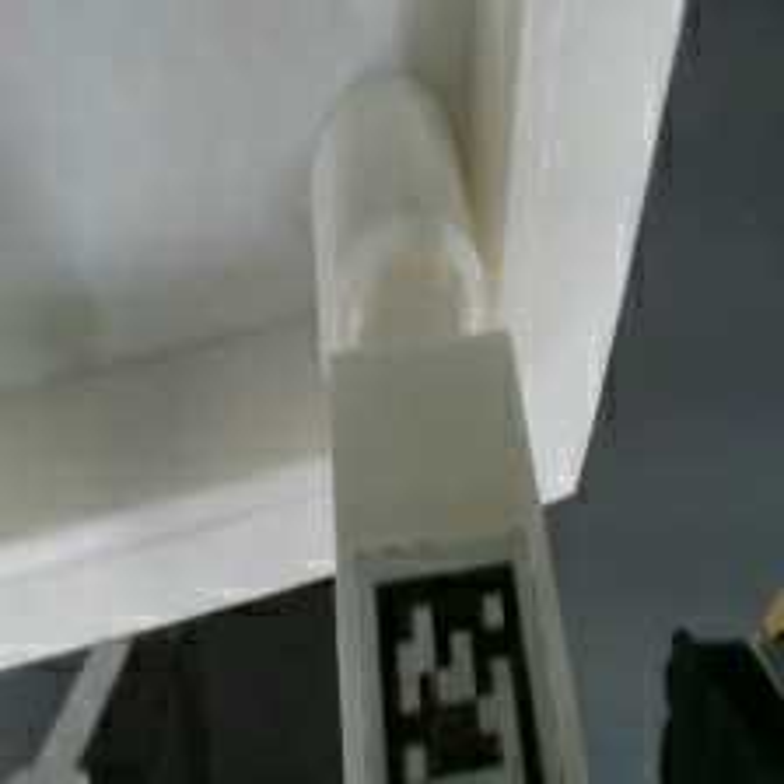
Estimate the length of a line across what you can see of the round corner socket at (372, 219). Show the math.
True size ≈ 2.9 cm
Endpoints: (317, 232), (464, 198)
Apparent size = √((464 - 317)² + (232 - 198)²) = 151 px
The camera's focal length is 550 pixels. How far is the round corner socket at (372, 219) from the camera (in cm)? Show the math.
Depth = focal length · true size / apparent size = 550 · 2.9 / 151 = 10.6 cm
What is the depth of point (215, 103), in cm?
11.2
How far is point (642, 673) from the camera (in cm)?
29.2
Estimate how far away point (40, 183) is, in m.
0.11
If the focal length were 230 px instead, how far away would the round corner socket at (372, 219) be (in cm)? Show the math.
Depth = focal length · true size / apparent size = 230 · 2.9 / 151 = 4.4 cm
